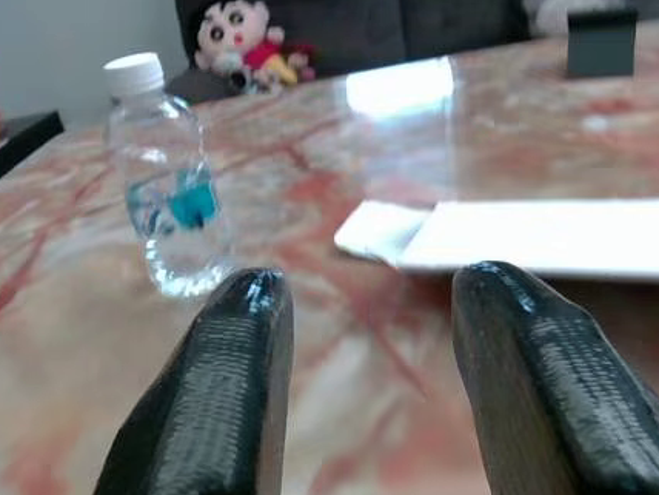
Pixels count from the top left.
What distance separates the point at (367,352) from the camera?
11.6 inches.

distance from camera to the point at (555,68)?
28.1 inches.

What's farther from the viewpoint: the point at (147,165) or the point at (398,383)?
The point at (147,165).

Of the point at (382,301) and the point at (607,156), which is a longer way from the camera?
The point at (607,156).

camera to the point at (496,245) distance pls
11.7 inches.

